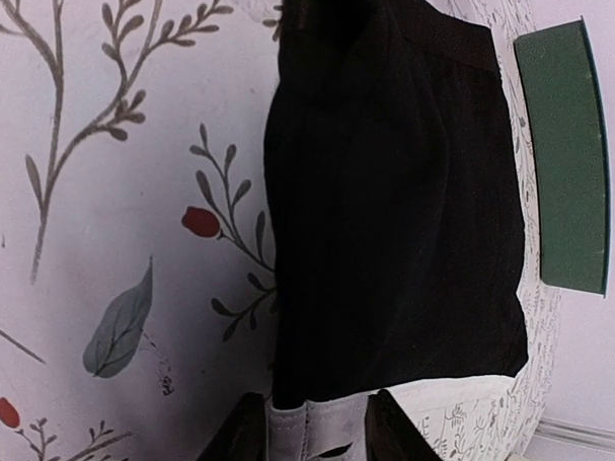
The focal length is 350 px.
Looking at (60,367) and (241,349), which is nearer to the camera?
(60,367)

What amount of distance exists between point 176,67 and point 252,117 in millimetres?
26

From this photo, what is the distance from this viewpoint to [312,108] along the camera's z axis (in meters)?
0.102

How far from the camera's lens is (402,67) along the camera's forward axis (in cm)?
11.2

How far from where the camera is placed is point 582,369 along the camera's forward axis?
1.616 feet

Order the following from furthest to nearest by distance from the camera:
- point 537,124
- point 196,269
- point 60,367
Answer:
point 537,124 → point 196,269 → point 60,367

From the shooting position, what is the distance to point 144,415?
0.243ft

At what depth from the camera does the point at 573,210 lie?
283mm

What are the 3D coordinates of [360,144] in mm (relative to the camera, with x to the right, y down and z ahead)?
(16, -27, 105)

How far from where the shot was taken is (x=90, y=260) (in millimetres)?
67

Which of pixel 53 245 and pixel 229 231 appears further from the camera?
pixel 229 231

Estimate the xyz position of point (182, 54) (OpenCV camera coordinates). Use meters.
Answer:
(-0.033, -0.046, 0.079)

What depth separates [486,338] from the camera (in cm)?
17.7

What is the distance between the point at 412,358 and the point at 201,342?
0.095 meters

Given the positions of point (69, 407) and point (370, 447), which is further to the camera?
point (370, 447)

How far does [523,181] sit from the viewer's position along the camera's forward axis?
27.5 centimetres

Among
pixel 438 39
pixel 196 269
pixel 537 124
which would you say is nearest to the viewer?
pixel 196 269

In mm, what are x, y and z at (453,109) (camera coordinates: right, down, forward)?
(71, -58, 150)

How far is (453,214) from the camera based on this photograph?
0.495 feet

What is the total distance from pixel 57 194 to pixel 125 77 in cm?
3.2

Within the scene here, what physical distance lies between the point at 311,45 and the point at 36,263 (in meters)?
0.101

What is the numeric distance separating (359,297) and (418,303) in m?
0.049

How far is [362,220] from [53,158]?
0.085m
